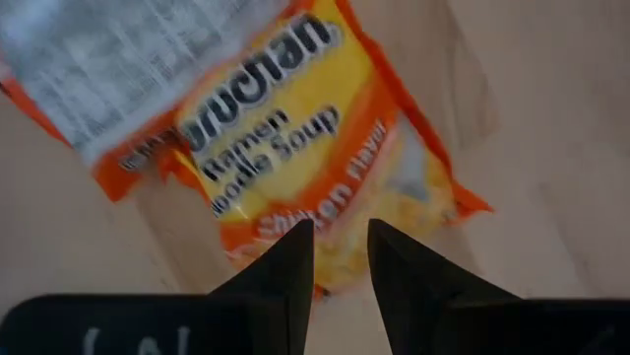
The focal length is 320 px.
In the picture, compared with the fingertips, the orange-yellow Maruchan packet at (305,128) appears higher.
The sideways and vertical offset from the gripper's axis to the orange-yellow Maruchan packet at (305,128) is 14 mm left and 34 mm up.
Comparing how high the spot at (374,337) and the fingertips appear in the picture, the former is lower.
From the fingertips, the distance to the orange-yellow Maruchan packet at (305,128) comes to 40 mm.
